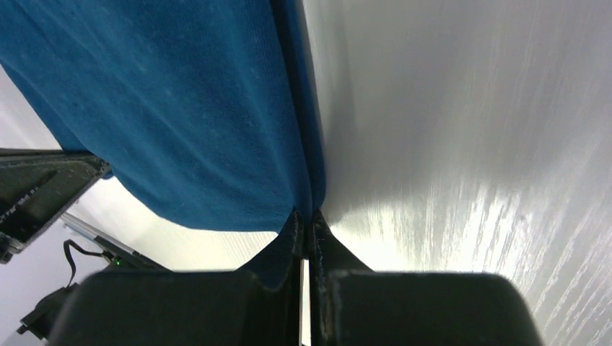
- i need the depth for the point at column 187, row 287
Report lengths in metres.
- approximately 0.033 m
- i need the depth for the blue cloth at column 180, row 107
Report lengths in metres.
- approximately 0.140 m
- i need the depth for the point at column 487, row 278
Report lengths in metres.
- approximately 0.033 m
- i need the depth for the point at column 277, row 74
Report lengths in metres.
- approximately 0.102 m
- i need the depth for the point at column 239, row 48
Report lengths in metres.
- approximately 0.102 m
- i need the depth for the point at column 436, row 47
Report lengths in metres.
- approximately 0.077 m
